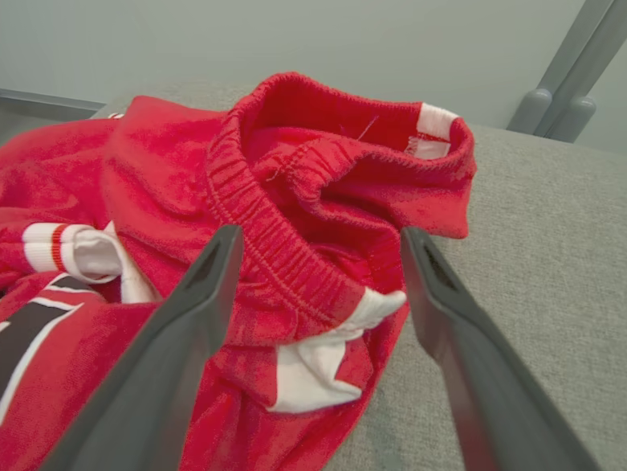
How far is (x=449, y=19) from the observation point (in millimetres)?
509

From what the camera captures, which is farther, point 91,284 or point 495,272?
point 495,272

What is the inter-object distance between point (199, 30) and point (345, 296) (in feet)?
1.985

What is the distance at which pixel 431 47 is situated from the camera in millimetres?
544

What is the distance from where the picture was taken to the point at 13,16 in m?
0.625

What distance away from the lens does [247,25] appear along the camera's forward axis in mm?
569

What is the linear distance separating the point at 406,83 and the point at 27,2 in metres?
0.632

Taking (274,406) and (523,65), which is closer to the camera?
(274,406)

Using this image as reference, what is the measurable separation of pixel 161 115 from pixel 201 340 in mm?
135

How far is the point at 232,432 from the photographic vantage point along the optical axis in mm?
149

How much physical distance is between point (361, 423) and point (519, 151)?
0.734ft

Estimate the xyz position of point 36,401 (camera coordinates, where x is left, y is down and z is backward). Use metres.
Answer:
(0.081, 0.049, -0.113)

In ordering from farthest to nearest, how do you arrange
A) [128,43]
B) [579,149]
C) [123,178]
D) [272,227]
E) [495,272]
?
1. [128,43]
2. [579,149]
3. [495,272]
4. [123,178]
5. [272,227]

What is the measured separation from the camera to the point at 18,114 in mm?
742

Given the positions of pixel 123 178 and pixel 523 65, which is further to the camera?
pixel 523 65

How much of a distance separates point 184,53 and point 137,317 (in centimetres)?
61.2

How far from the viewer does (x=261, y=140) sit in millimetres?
170

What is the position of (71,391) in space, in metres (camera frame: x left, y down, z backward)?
(0.073, 0.047, -0.118)

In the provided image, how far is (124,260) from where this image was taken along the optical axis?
15.5cm

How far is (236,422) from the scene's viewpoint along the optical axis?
0.499 ft

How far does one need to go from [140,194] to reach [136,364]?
93mm

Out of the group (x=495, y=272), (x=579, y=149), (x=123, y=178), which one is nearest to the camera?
(x=123, y=178)

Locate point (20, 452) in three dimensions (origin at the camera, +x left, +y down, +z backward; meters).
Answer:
(0.079, 0.059, -0.105)
